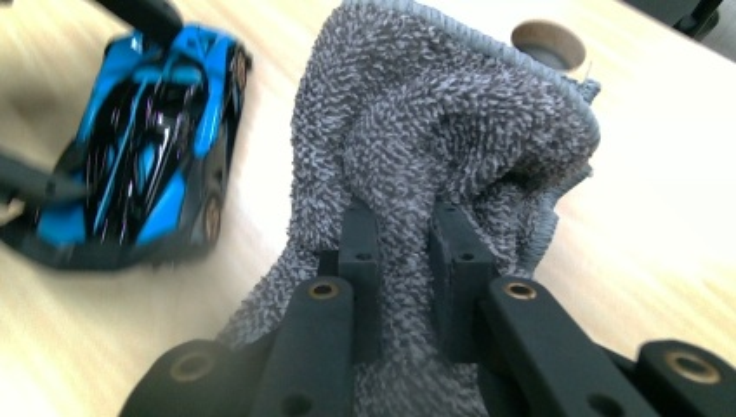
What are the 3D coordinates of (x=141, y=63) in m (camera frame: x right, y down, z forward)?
(-0.112, -0.073, 0.186)

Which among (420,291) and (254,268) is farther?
(254,268)

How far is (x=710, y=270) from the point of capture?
0.18 m

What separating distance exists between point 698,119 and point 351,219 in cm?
25.2

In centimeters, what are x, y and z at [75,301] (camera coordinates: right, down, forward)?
(-12.0, 3.8, 15.4)

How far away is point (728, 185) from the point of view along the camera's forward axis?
0.20m

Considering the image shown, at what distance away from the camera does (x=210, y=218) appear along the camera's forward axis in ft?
0.52

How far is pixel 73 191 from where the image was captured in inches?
5.16

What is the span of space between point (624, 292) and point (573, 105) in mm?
131

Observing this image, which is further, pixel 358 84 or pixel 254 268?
pixel 254 268

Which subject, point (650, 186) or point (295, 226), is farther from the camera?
point (650, 186)

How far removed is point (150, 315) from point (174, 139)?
0.07 meters

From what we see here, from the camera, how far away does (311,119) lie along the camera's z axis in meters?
0.09

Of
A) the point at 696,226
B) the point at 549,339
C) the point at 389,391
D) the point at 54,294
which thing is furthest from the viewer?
the point at 696,226

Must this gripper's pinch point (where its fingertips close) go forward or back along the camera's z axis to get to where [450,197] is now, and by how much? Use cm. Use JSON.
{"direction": "back", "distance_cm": 2.7}

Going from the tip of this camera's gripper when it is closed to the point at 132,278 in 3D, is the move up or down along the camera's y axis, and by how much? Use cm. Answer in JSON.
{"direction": "down", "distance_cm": 2.1}

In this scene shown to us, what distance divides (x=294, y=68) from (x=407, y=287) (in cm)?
18.2

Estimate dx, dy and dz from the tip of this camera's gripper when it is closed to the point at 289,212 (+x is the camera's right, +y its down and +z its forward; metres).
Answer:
(-0.046, -0.007, 0.066)

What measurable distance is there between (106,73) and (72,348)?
0.12 m

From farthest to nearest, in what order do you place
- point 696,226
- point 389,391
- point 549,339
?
point 696,226, point 389,391, point 549,339

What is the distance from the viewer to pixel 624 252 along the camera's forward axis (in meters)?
0.18

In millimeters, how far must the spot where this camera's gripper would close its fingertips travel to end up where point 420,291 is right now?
35

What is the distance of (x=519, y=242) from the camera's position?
0.09m

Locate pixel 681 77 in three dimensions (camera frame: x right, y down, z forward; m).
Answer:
(0.201, -0.084, 0.238)

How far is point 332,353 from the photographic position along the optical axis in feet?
0.15

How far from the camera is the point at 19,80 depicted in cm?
20.6

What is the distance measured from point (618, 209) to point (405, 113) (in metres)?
0.16
